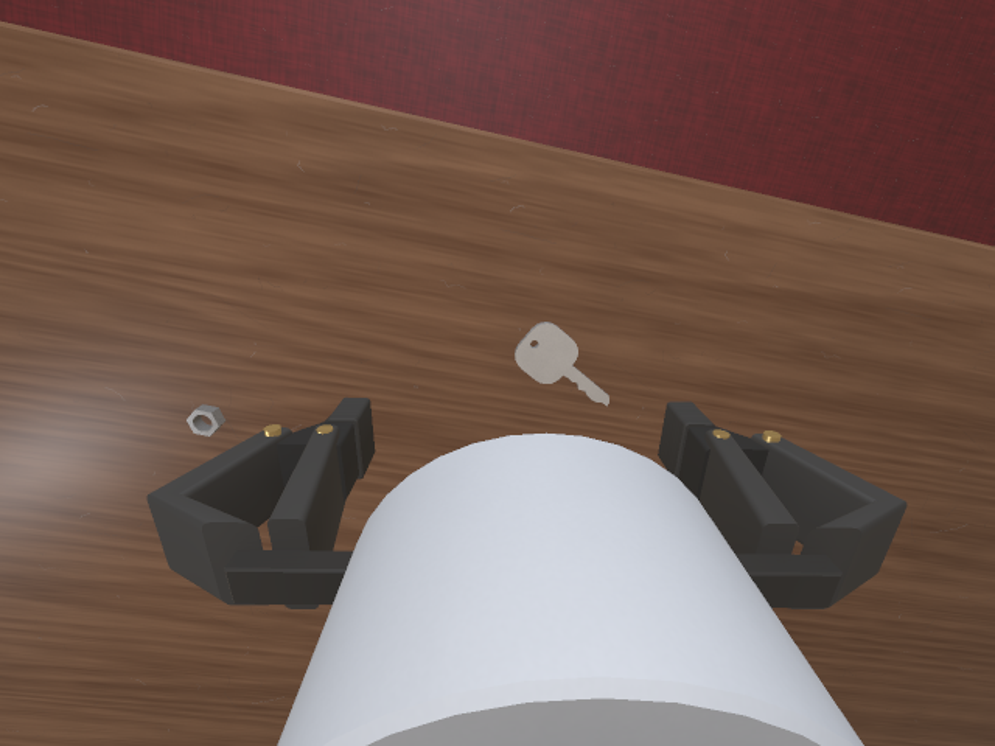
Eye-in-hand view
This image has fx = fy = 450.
With respect to the gripper tips, the lateral displacement of the nut is 15 cm to the left.
Seen from the wrist camera, the key is offset from the fingertips by 2 cm to the right.
To center on pixel (139, 342), the arm must translate left.
With respect to the fingers, pixel (164, 198) is located on the left.
Lining the jaws up with pixel (588, 196) requires a translation of 3 cm to the right and 8 cm up.
